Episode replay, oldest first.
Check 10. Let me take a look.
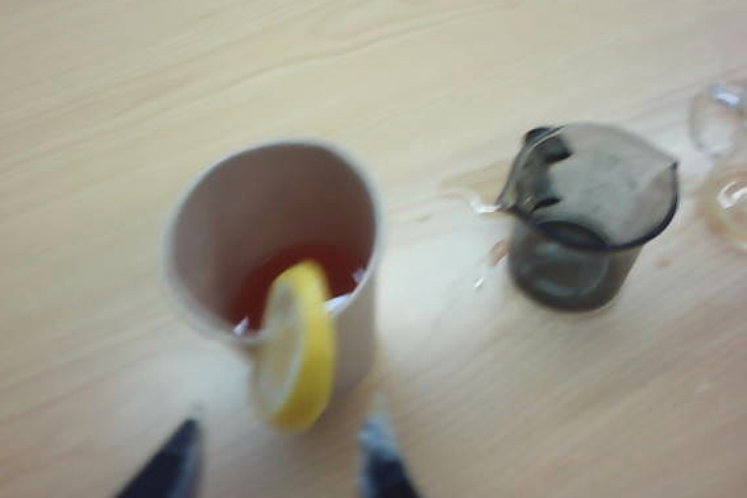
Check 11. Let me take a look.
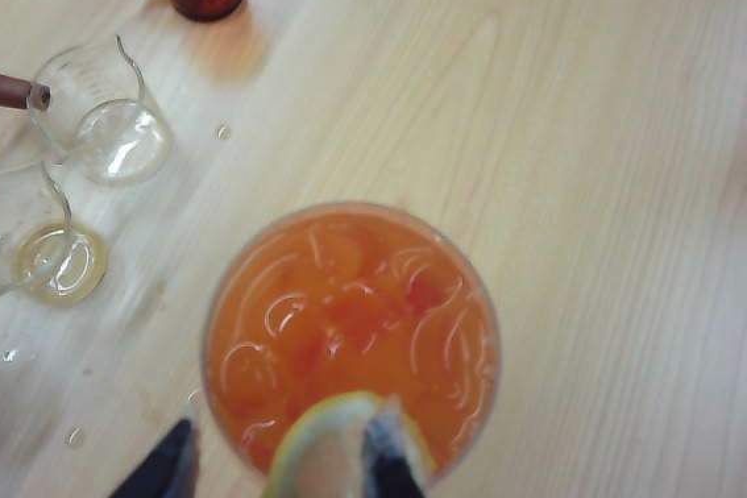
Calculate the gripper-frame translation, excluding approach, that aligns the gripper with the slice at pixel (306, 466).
Right 0.00 m and down 0.01 m
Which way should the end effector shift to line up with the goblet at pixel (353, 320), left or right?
Right
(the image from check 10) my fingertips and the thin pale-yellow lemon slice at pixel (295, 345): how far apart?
0.06 m
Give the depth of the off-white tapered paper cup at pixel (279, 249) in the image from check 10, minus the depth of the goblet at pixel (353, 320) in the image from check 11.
0.10 m
